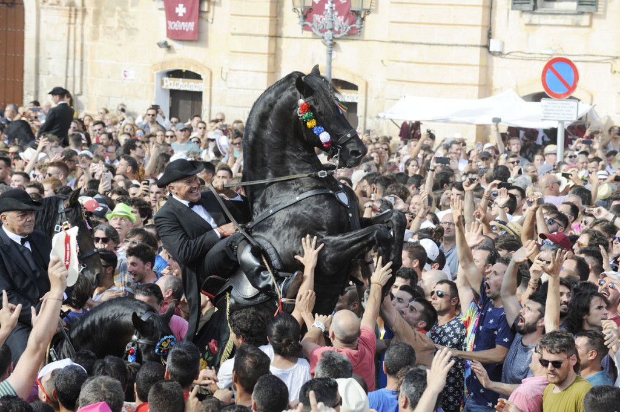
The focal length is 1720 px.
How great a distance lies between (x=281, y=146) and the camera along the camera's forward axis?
12.1 metres

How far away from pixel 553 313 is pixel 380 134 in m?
33.3

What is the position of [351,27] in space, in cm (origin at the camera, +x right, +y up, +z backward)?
(107, 462, -4450)

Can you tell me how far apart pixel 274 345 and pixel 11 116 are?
98.6ft

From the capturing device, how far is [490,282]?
13097mm

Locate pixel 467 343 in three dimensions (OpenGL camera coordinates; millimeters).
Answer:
(1223, -1066, -13333)

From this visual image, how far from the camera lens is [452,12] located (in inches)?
1658

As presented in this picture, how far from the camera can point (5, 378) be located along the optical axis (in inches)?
372

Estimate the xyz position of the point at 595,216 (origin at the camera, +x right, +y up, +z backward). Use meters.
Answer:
(3.23, -0.12, -19.43)

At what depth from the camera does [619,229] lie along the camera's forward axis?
18.4m

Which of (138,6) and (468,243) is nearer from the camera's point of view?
(468,243)

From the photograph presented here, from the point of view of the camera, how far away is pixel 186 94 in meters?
48.6

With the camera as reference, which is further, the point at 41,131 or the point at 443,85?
the point at 443,85

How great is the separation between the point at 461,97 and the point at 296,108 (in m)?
30.7

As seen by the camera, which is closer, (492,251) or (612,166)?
(492,251)

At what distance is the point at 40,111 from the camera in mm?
41041

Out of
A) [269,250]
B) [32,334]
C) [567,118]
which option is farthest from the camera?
[567,118]

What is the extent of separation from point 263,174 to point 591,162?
17.3 m

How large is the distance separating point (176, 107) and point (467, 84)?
10.1 meters

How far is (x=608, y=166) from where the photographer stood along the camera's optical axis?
31409 millimetres

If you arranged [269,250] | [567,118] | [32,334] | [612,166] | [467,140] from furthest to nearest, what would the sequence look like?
[467,140], [612,166], [567,118], [269,250], [32,334]

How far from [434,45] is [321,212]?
31234 mm

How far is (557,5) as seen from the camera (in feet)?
137
